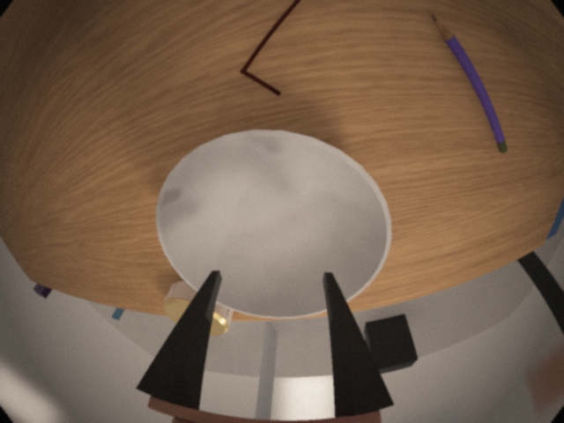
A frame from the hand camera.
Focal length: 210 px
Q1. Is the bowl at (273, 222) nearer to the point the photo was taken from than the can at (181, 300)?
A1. Yep

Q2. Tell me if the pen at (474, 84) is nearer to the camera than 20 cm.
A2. Yep

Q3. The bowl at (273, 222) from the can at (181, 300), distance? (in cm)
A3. 13.5 cm

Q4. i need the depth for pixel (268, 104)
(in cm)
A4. 12.4 cm

